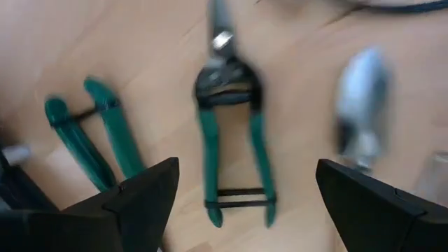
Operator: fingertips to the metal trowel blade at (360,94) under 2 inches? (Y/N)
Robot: N.
